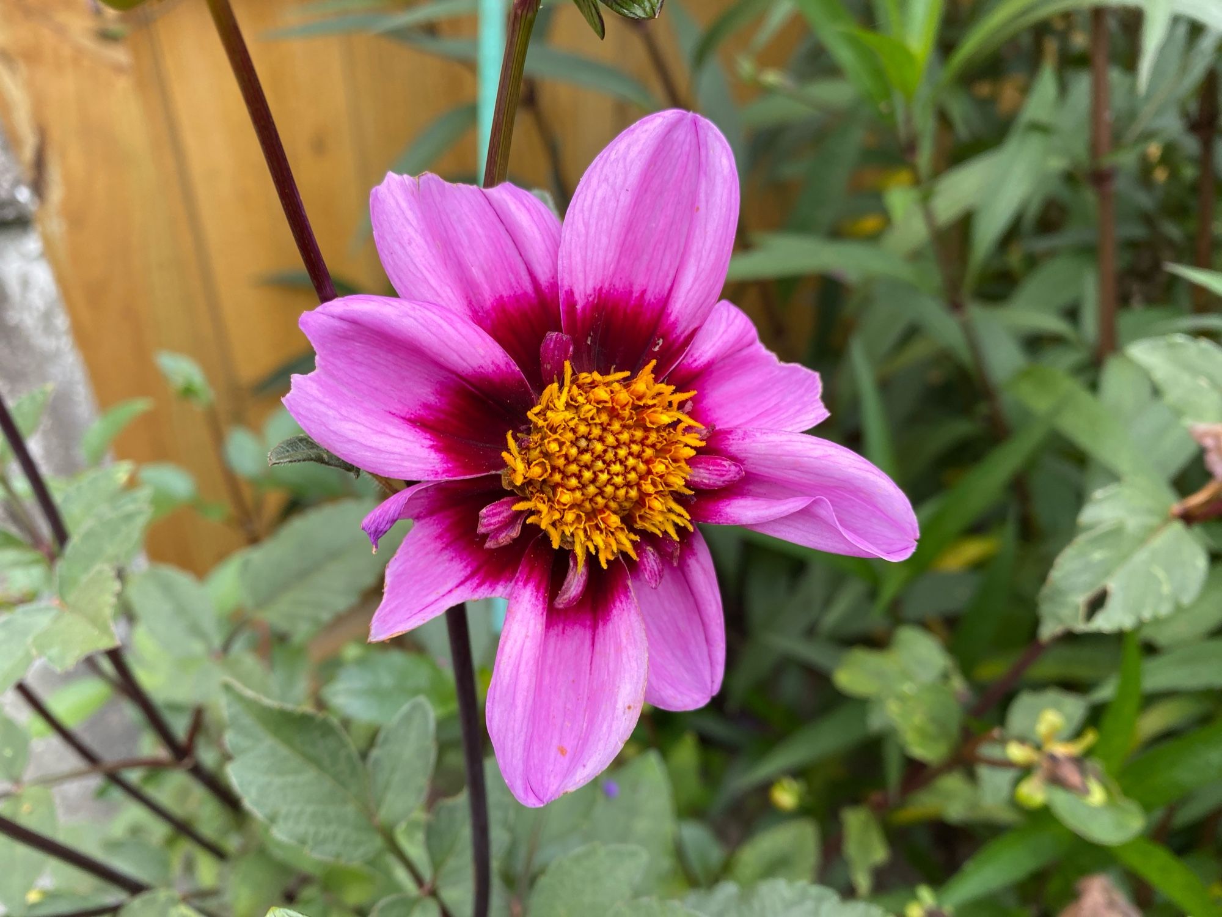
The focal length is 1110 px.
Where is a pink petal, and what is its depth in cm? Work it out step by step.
Location: (647, 243)
Endpoints: (603, 370), (689, 114)
Span in the image = √((689 - 603)² + (370 - 114)²) = 270 px
Physical span ≈ 4.0 cm
Distance = focal length · physical span / span in the image = 1110 · 4.0 / 270 = 16.4 cm
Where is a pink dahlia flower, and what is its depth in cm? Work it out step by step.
Location: (578, 434)
Endpoints: (529, 194), (627, 737)
Span in the image = √((627 - 529)² + (737 - 194)²) = 552 px
Physical span ≈ 8.0 cm
Distance = focal length · physical span / span in the image = 1110 · 8.0 / 552 = 16.1 cm
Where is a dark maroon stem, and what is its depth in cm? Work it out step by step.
Location: (113, 776)
Endpoints: (16, 688), (226, 857)
Span in the image = √((226 - 16)² + (857 - 688)²) = 270 px
Physical span ≈ 6.4 cm
Distance = focal length · physical span / span in the image = 1110 · 6.4 / 270 = 26.3 cm
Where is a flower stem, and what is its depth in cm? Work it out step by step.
Location: (1102, 180)
Endpoints: (1097, 6), (1107, 356)
Span in the image = √((1107 - 1097)² + (356 - 6)²) = 350 px
Physical span ≈ 9.8 cm
Distance = focal length · physical span / span in the image = 1110 · 9.8 / 350 = 31.1 cm
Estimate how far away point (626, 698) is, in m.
0.15
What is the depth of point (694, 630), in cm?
17.4
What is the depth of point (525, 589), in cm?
15.9
